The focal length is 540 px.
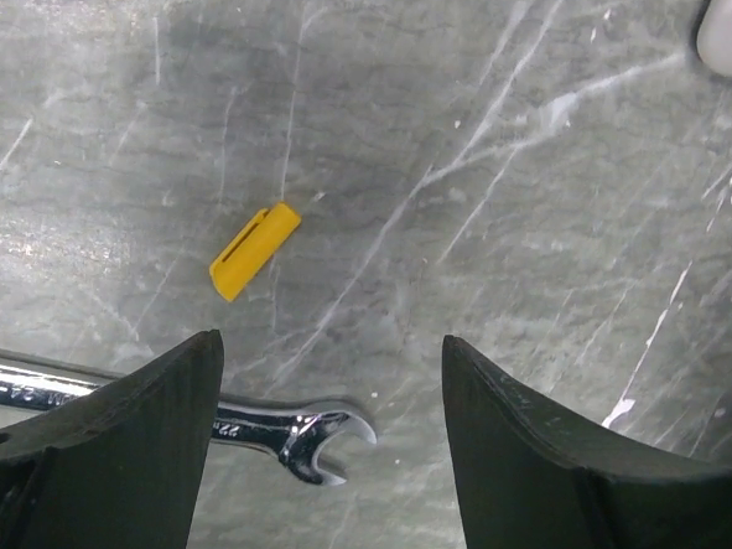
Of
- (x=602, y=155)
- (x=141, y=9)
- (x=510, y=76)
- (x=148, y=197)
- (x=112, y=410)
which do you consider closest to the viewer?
(x=112, y=410)

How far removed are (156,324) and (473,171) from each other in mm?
143

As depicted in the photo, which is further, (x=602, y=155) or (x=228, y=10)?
(x=602, y=155)

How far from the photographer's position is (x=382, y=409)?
25.5cm

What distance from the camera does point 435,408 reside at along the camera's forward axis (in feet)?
0.87

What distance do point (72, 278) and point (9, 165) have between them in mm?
43

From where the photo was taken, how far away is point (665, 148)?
25.1cm

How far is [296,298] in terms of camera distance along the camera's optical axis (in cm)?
22.2

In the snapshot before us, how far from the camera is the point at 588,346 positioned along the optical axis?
28.1cm

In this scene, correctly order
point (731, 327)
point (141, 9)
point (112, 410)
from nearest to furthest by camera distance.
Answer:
point (112, 410) → point (141, 9) → point (731, 327)

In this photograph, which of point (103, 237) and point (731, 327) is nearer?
point (103, 237)

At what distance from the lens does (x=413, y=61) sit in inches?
7.94

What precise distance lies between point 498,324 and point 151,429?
0.19m

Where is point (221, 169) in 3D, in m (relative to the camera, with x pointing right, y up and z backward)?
(-0.053, 0.038, -0.195)

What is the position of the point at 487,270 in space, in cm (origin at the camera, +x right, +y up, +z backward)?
(5.5, 0.2, -24.5)

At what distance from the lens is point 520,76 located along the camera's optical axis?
0.22 m

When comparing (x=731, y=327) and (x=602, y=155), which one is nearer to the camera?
(x=602, y=155)

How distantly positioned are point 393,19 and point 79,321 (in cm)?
16.1

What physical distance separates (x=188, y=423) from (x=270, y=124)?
117 mm

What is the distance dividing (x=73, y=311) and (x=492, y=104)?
18.2 centimetres

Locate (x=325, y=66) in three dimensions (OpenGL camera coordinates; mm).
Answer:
(-15, 75, -193)

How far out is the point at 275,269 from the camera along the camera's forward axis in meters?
0.21

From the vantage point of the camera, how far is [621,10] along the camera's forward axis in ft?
0.72
